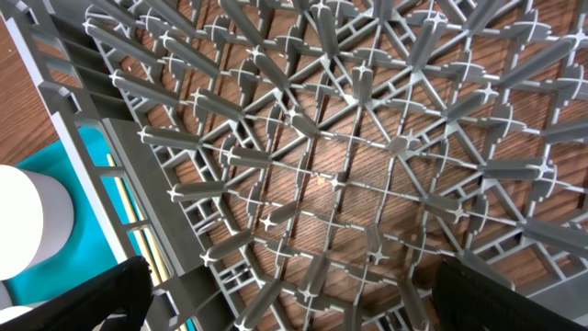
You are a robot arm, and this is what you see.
* **the cup seen at (x=18, y=221) along-axis offset from the jaw tips:** 6.9 in
* **the cup seen at (x=18, y=221) lateral offset from the gripper axis:** left: 11.0 in
